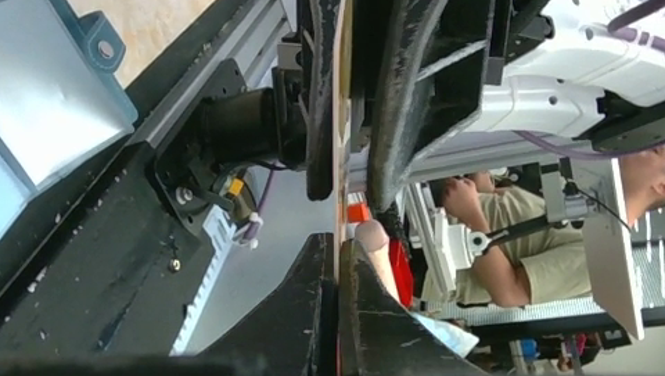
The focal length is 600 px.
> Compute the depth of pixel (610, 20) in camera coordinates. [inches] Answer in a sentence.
The distance from the camera to pixel (610, 20) is 14.7 inches.
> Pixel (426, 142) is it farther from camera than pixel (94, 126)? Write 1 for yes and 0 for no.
0
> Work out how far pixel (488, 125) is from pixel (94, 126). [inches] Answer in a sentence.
The direct distance between pixel (488, 125) and pixel (94, 126) works out to 11.8 inches.
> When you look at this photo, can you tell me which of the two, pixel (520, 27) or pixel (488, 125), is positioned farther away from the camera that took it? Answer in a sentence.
Between pixel (488, 125) and pixel (520, 27), the one that lies farther from the camera is pixel (488, 125).
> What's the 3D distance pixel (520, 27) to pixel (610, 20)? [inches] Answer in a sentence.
Pixel (610, 20) lies at a distance from pixel (520, 27) of about 4.0 inches.
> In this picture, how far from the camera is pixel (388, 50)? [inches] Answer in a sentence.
The camera's distance to pixel (388, 50) comes out to 5.8 inches.
